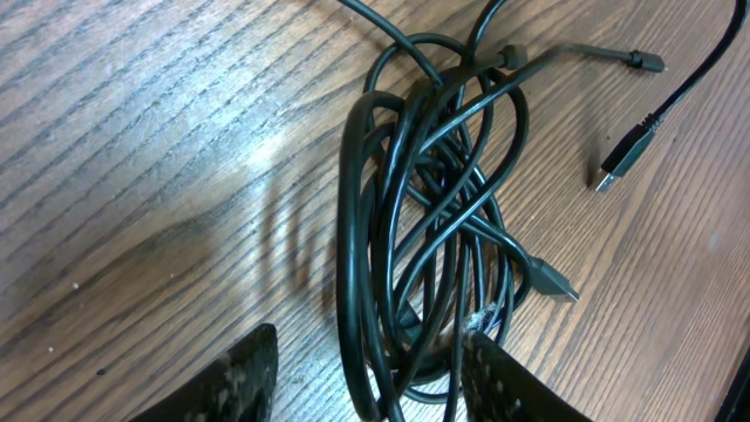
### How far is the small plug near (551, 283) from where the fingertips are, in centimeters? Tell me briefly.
13.8cm.

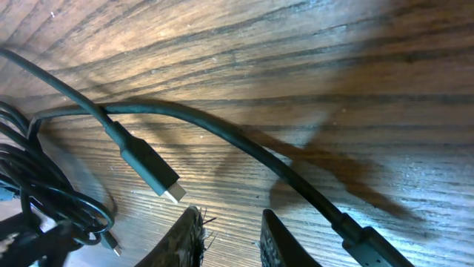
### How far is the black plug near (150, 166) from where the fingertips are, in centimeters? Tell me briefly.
3.9cm.

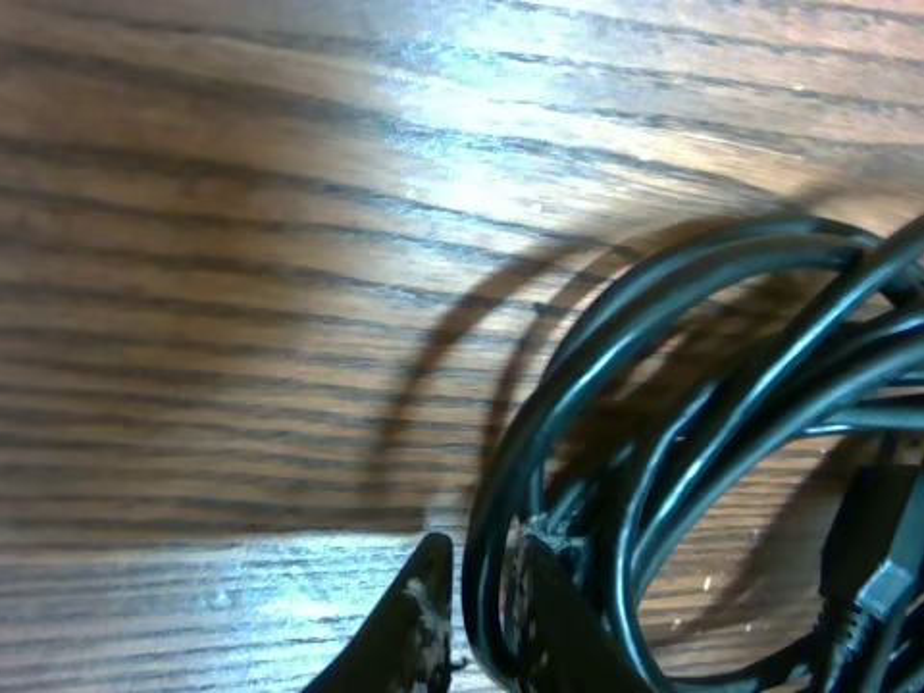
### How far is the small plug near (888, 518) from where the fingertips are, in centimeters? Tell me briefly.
7.8cm.

